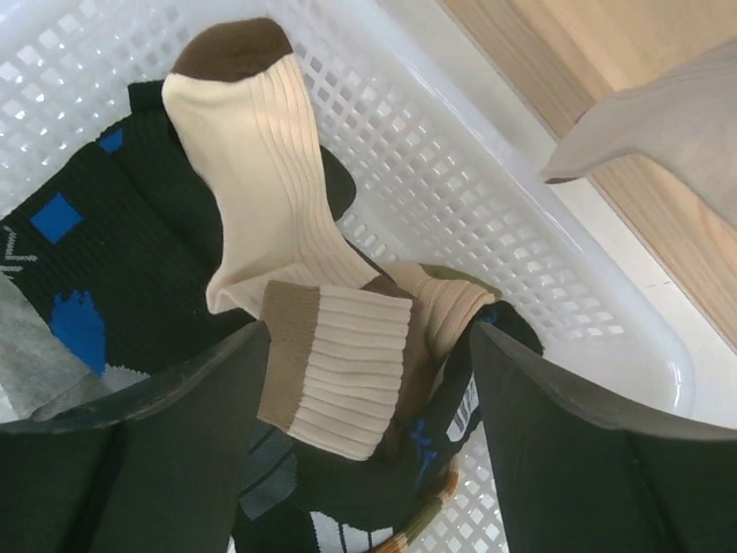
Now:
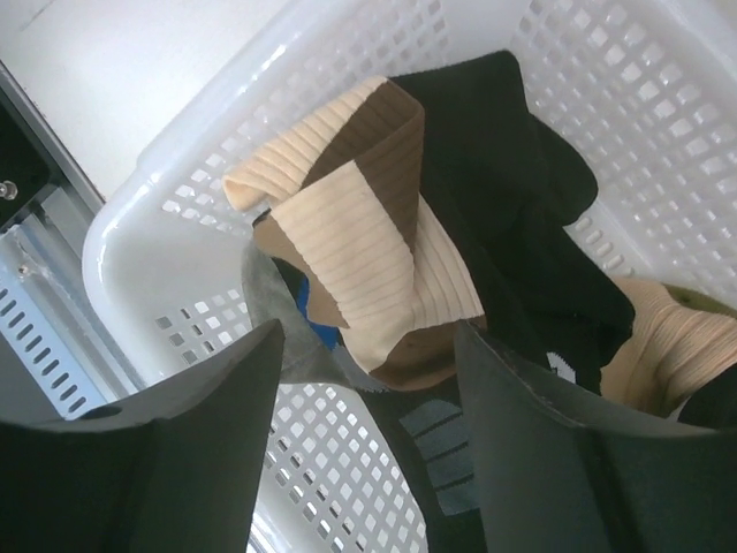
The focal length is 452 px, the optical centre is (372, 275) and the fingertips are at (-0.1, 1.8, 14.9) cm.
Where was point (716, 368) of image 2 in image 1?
[461, 323]
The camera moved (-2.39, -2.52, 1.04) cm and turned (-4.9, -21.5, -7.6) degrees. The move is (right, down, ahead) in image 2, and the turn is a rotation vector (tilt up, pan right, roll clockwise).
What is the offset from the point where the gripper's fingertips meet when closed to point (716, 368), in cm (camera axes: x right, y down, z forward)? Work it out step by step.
Same point in image 1: (461, 323)
Lens distortion: small
With the camera's turn undone = (461, 323) rotated by (4.9, 21.5, 7.6) degrees = (653, 314)
Shift in x = 653 - 716 = -63 px
Pixels from centre = 653 - 372 = 281 px
Depth = (focal length · move right - pixels from centre · move ahead) / shift = (452 · (-2.39) - 281 · 1.04) / (-63) = (-1080.28 - 292.24) / (-63) = -1372.52 / (-63) = 21.8 cm
Right of the camera ≈ 16.8 cm
Down from the camera ≈ 4.6 cm
Offset = (right, down, depth) - fingertips = (16.8, 4.6, 21.8) - (-0.1, 1.8, 14.9) = (16.9, 2.8, 6.9) cm
Would closing now pinch that exact spot? no
